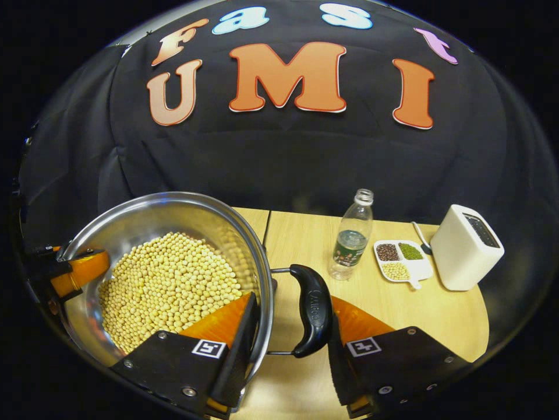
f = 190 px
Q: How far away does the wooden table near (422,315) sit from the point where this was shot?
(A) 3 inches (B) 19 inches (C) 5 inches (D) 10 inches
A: (D)
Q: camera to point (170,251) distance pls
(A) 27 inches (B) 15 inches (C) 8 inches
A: (C)
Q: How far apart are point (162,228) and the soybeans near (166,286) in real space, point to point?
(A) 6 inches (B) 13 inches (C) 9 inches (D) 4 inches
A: (D)
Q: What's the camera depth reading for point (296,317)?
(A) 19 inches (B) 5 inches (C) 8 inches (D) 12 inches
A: (D)
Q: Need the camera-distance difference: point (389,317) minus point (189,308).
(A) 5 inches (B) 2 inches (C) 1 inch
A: (A)
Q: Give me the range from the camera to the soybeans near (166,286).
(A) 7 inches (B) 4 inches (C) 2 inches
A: (A)
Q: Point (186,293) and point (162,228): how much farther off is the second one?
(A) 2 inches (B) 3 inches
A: (A)
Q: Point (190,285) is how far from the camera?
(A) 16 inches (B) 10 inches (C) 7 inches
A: (C)
